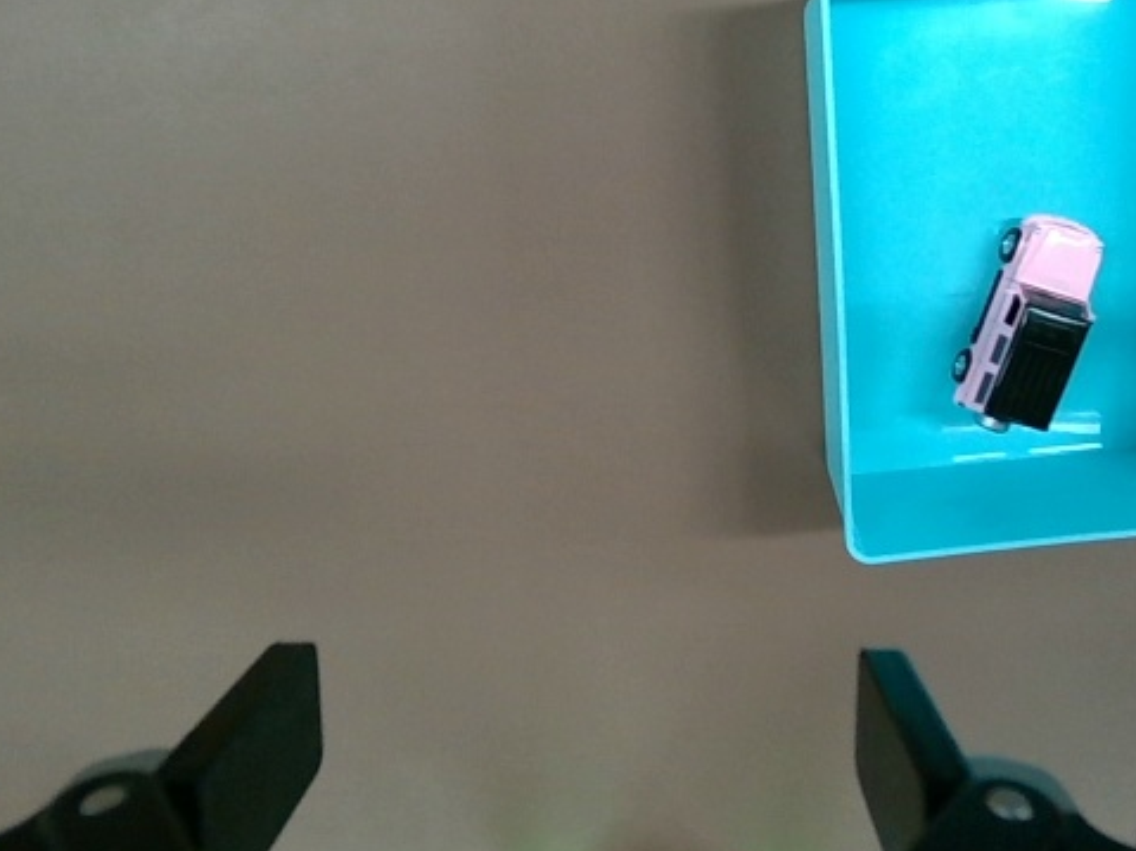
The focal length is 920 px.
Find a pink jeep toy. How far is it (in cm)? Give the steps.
Position in the image: (1013, 368)
Edges: (990, 427), (1070, 221)
Apparent span = sqrt((1070 - 990)**2 + (427 - 221)**2) = 221 px
Real span ~ 13.1 cm
Distance = focal length * real span / apparent span = 920 * 13.1 / 221 = 54.5 cm
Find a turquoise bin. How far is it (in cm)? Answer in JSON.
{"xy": [1108, 77], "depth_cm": 54.8}
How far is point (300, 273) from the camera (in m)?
0.56
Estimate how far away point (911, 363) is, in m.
0.59
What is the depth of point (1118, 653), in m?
0.64
